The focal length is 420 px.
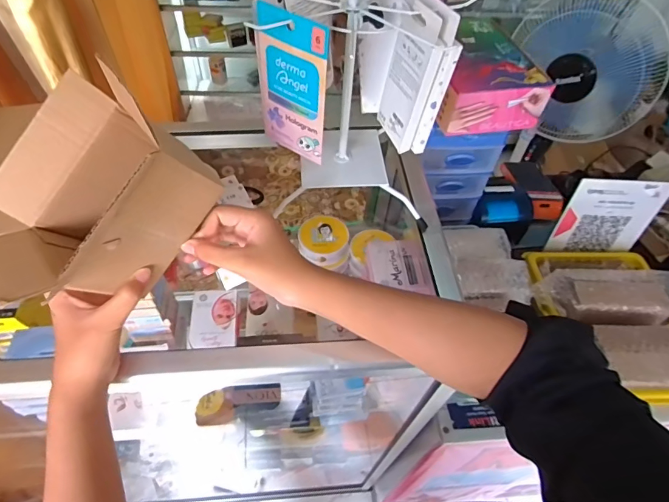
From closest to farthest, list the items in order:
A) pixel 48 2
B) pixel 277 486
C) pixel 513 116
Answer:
pixel 513 116 < pixel 48 2 < pixel 277 486

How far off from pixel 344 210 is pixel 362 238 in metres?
1.176

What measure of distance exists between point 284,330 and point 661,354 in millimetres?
517

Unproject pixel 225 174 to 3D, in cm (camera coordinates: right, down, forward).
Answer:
(-53.7, -37.5, 200.6)

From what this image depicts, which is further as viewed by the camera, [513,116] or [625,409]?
[513,116]

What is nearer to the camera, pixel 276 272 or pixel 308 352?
pixel 276 272

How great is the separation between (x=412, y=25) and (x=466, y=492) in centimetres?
108.2

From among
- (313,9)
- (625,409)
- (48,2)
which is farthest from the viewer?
(48,2)

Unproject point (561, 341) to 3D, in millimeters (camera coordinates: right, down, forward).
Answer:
(196, 79, 371)

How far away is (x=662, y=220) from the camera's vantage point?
828mm

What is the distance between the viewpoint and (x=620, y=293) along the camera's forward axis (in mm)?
636

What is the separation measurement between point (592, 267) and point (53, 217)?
29.90 inches

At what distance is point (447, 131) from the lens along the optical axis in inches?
23.30

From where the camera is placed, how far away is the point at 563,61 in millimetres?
1198

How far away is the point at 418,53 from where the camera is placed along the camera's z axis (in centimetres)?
40.7

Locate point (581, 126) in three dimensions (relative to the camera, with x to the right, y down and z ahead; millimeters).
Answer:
(1058, -534, 1831)

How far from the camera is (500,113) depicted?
58.1cm

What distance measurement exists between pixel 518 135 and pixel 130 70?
166.7 cm

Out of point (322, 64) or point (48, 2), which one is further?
point (48, 2)

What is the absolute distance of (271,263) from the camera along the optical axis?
1.217 ft

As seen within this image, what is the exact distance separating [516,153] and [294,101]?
6.290 ft

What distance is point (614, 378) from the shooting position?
34.6 cm

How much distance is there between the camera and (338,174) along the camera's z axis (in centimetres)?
52.2
